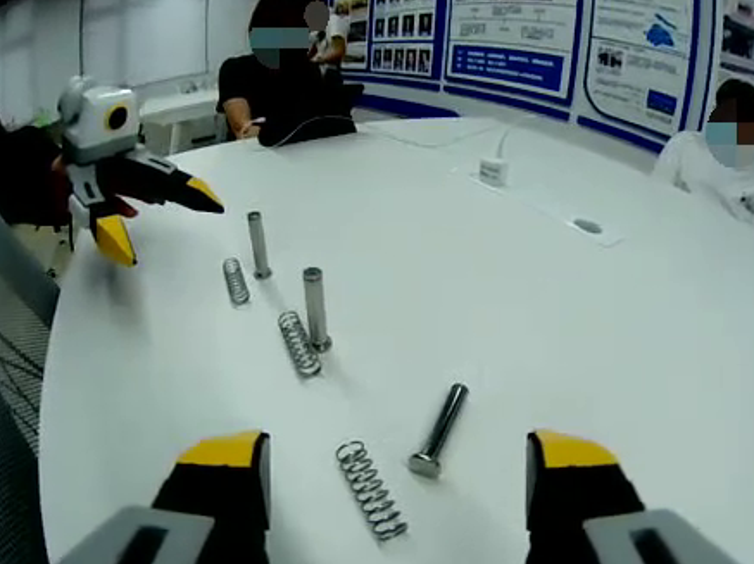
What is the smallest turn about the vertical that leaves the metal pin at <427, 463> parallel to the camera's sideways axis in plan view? 66 deg
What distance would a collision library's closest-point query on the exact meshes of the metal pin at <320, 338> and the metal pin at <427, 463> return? 8.5 centimetres
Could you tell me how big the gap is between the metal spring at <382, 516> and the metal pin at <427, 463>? 1.5 centimetres
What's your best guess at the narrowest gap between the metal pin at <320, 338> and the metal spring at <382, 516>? 7.2 centimetres
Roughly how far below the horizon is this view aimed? 35 deg
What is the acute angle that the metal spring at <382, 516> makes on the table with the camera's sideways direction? 67 deg
